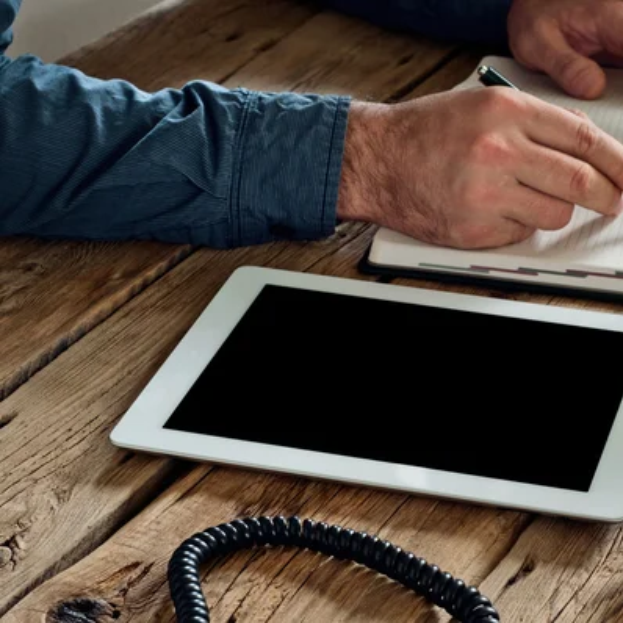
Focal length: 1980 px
What is the distance between the camera and the shirt cuff (cm)? 101.1 centimetres
Find the depth of the black pen. Give it in cm. 104.8 centimetres
please estimate depth for the white tablet computer
Give it in cm. 87.9 centimetres
Which one is deeper in the image, pixel column 32, row 191 or pixel column 230, row 506? Pixel column 32, row 191
Estimate the distance from the camera to pixel column 462, row 296. Give it in cm. 95.5 centimetres
In three-dimensional space, how far apart are pixel column 484, row 404 and the white tablet computer at pixel column 417, row 395 (cm)? 3.1 centimetres
